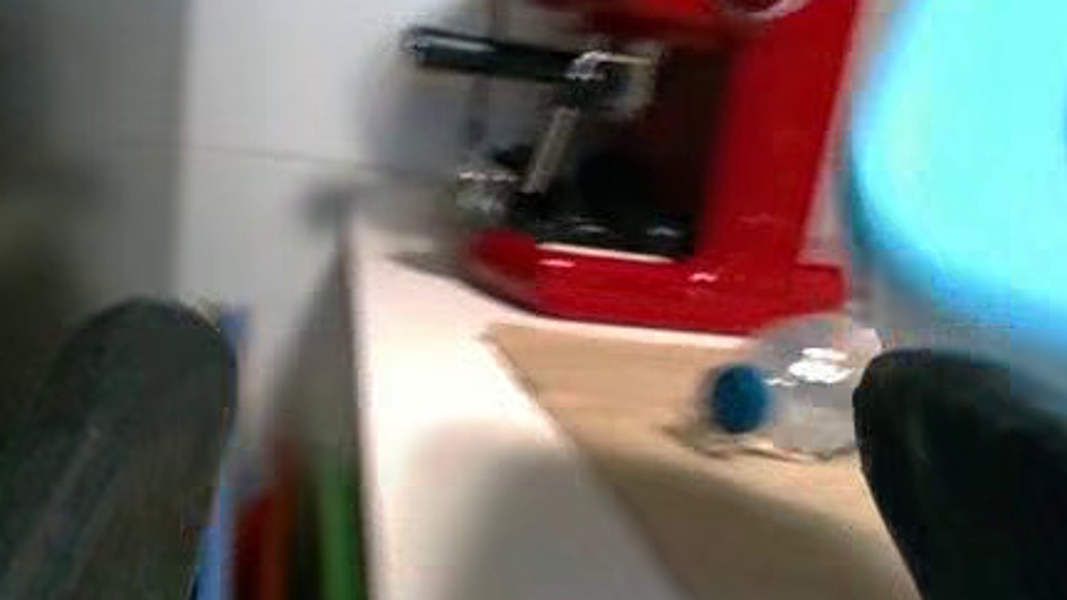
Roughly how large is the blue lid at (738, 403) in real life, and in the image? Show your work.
Real span ≈ 2.8 cm
Edges: (738, 364), (738, 433)
Span in pixels = 433 − 364 = 69 px
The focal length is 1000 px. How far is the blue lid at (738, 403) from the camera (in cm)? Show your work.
Depth = focal length × real span ÷ span in pixels = 1000 × 2.8 ÷ 69 = 40.6 cm
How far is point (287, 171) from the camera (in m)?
0.797
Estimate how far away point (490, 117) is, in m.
0.799
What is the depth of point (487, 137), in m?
0.801
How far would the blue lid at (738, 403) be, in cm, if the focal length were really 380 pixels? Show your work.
Depth = focal length × real span ÷ span in pixels = 380 × 2.8 ÷ 69 = 15.4 cm
